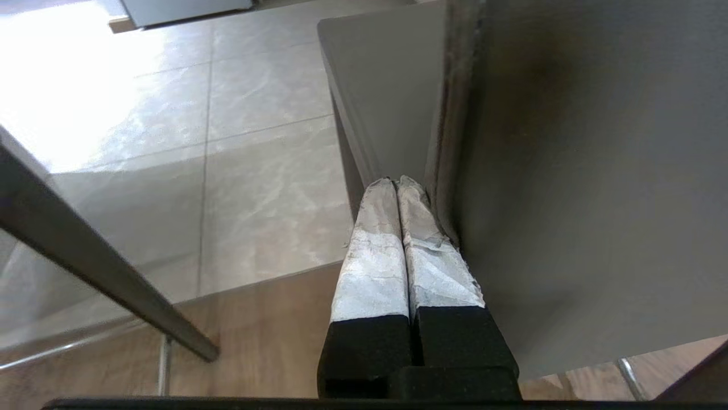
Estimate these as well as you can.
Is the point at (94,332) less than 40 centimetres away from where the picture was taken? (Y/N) N.
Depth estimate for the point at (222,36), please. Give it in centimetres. 155.0
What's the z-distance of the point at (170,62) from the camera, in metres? 1.424
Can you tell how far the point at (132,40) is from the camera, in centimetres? 154.4
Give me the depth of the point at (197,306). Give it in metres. 0.775
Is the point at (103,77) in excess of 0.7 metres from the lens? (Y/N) Y.
